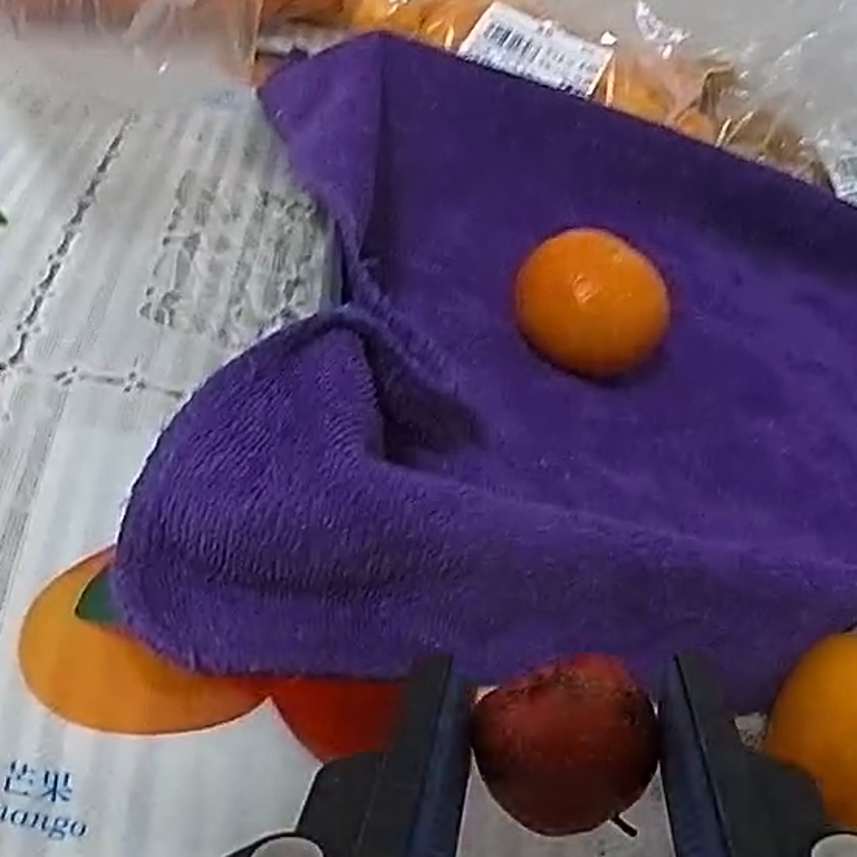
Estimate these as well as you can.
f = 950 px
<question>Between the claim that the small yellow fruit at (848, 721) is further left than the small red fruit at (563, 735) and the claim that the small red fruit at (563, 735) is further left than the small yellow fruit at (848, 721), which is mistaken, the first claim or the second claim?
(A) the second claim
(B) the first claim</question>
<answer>B</answer>
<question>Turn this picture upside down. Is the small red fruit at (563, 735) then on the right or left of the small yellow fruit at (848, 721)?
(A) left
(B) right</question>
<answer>B</answer>
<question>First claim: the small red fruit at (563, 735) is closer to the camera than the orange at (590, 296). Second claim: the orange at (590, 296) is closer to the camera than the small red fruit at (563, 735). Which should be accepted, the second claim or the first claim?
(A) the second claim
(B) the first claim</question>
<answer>B</answer>
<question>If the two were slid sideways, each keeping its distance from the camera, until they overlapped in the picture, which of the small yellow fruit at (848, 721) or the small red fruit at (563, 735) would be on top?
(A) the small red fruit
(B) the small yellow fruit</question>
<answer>A</answer>
